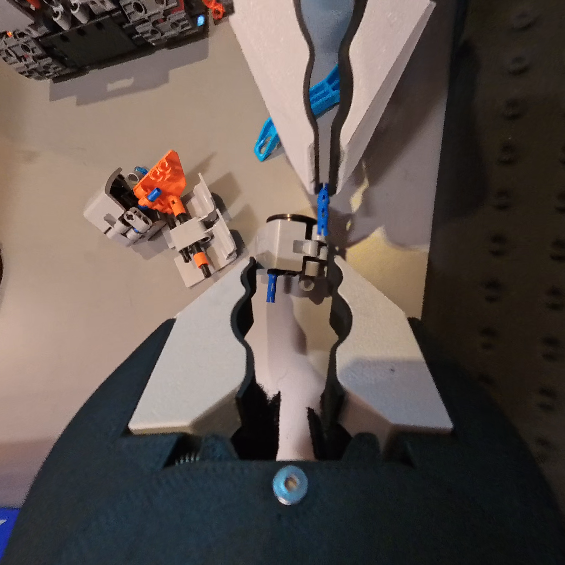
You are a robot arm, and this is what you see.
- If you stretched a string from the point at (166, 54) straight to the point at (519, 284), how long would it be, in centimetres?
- approximately 27.9 cm
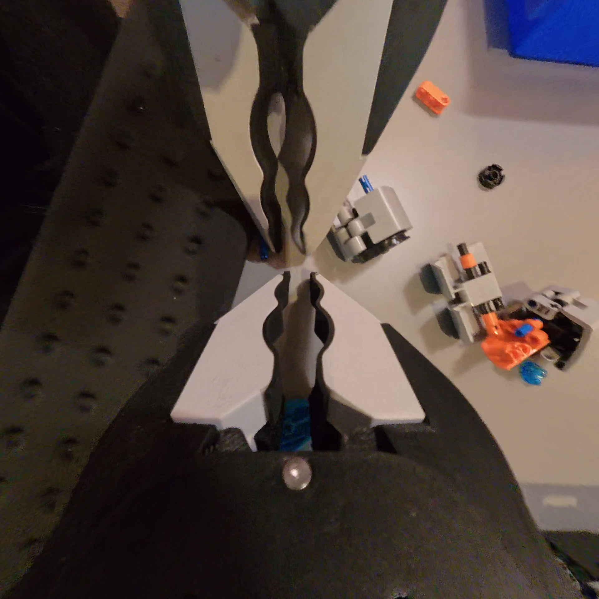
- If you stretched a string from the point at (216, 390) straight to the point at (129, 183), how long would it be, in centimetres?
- approximately 12.2 cm
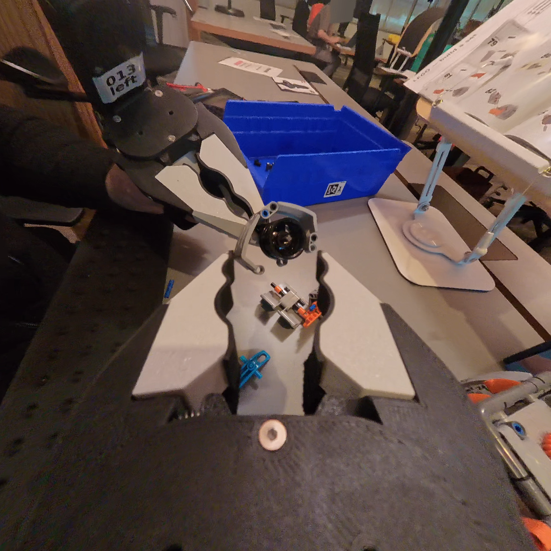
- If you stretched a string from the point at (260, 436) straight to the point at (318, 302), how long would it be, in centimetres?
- approximately 6.9 cm
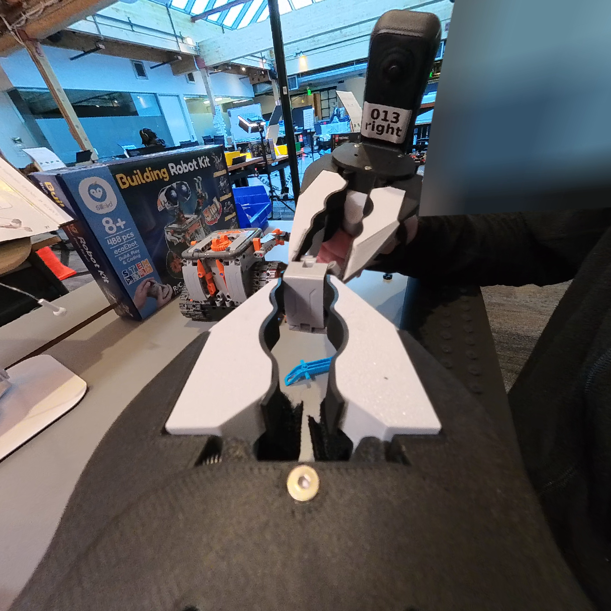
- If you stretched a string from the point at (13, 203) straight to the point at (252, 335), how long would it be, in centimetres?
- approximately 38.7 cm
